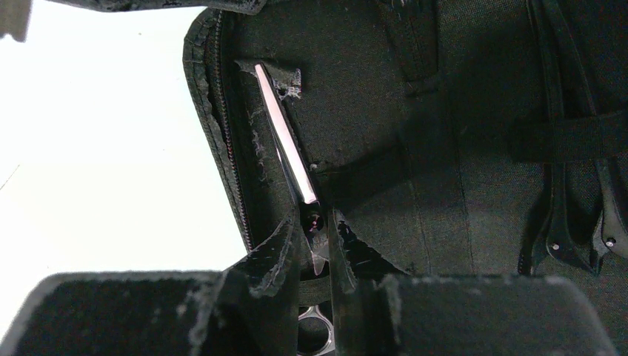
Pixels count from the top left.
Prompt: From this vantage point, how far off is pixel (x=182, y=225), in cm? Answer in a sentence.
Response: From the viewpoint of this photo, pixel (x=182, y=225) is 15 cm away.

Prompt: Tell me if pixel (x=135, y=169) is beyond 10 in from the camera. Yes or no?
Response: No

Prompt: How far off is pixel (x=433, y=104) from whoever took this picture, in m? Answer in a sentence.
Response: Relative to the camera, pixel (x=433, y=104) sits at a depth of 0.14 m.

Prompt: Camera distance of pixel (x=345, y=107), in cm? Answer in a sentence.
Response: The distance from the camera to pixel (x=345, y=107) is 14 cm.

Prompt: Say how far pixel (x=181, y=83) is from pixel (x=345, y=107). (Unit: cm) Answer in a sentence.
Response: The straight-line distance between pixel (x=181, y=83) and pixel (x=345, y=107) is 7 cm.

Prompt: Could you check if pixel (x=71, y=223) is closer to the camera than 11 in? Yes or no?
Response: Yes

